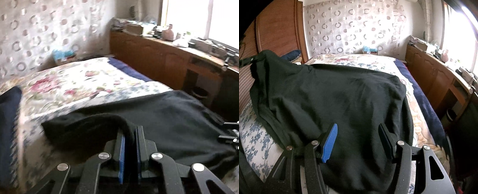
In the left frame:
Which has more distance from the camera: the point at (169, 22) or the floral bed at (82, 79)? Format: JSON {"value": "point at (169, 22)"}
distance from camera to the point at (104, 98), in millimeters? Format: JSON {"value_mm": 432}
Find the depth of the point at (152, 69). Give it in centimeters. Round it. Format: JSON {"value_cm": 168}
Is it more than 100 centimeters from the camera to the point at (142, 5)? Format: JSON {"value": true}
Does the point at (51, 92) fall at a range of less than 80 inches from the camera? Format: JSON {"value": true}
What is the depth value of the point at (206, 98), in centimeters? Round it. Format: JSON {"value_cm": 138}
